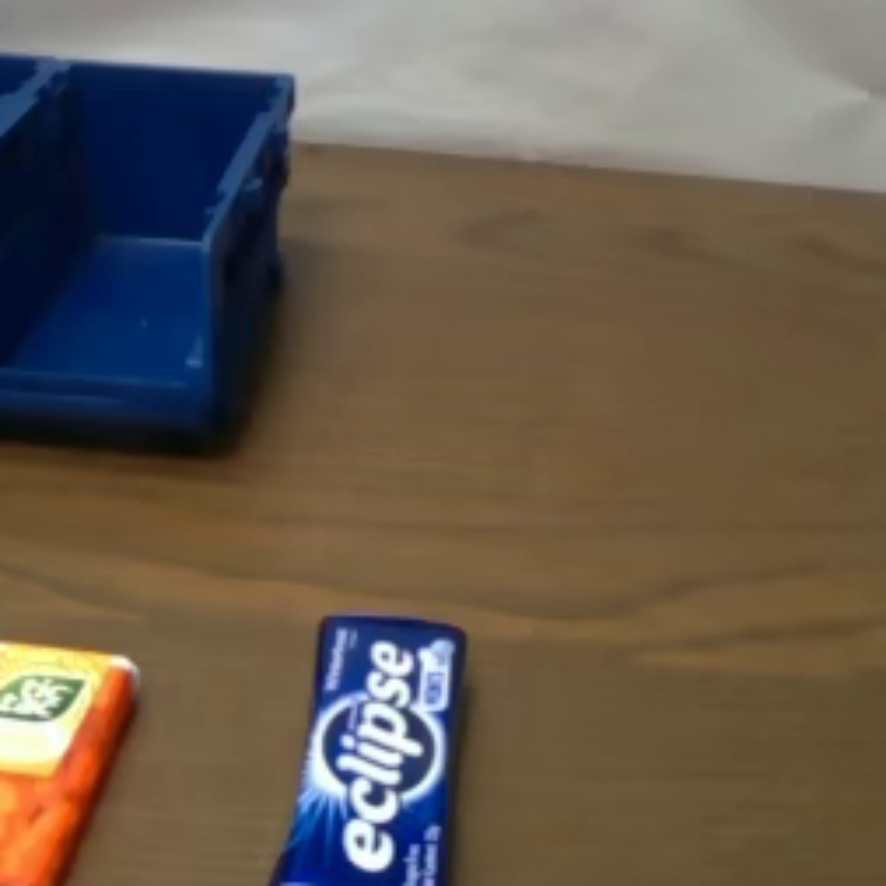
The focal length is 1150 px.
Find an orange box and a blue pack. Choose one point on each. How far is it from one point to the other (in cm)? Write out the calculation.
Orange box: at (22, 765), depth: about 25.8 cm
Blue pack: at (362, 856), depth: about 24.3 cm
Offset across the image: about 7.9 cm
Depth offset = 25.8 - 24.3 = 1.5 cm
Total distance = sqrt(offset across the image^2 + depth offset^2) = sqrt(7.9^2 + 1.5^2) = 8.0 cm
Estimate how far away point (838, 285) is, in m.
0.527
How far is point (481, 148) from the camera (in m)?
0.608
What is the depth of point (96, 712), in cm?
27.4
